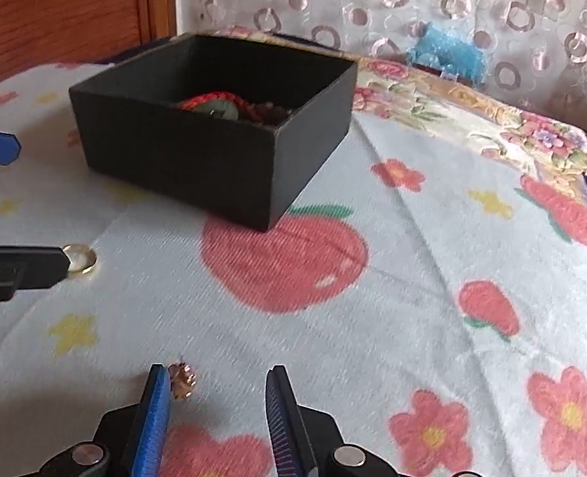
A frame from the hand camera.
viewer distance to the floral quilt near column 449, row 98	114.6 centimeters
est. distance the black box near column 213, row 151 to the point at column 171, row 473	13.3 centimeters
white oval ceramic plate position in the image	not in the image
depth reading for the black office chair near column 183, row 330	can't see any black office chair
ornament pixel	column 182, row 379
